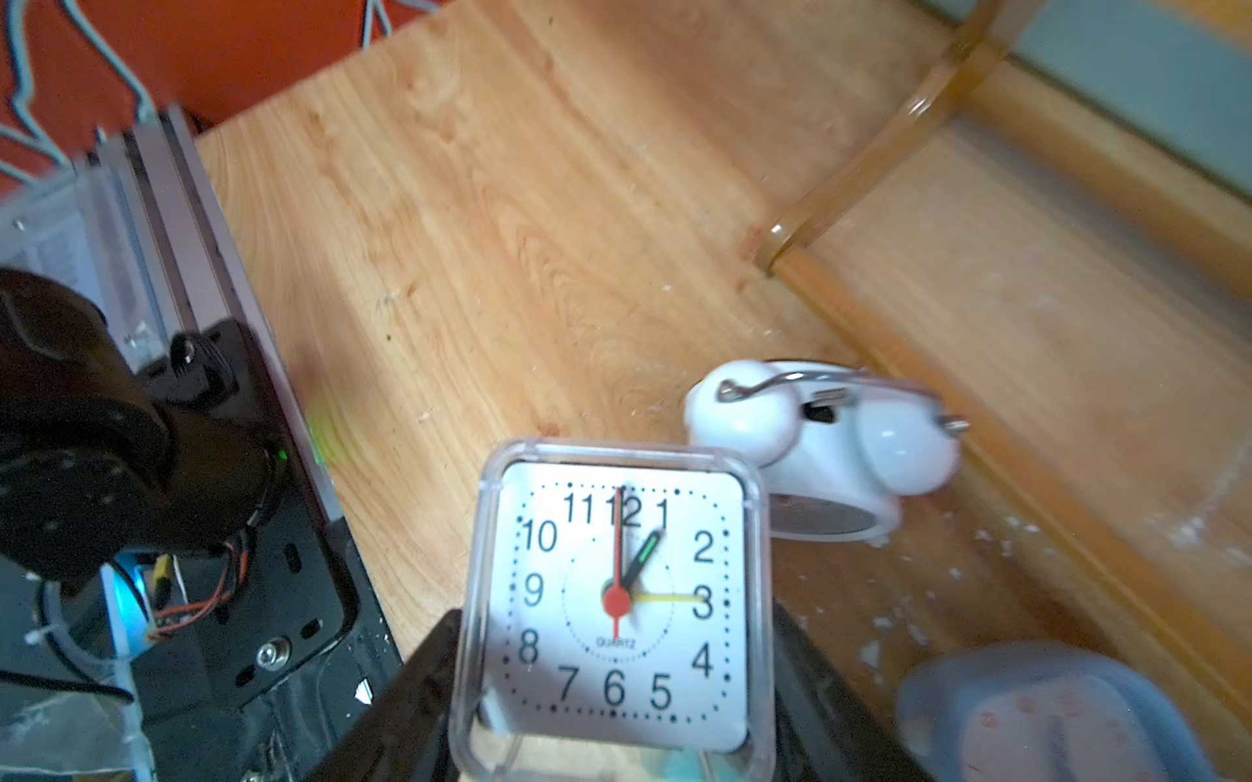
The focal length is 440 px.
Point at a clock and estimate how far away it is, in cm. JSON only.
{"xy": [615, 669], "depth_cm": 7.8}
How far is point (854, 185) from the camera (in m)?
0.25
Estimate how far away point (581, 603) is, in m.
0.08
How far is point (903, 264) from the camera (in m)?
0.26
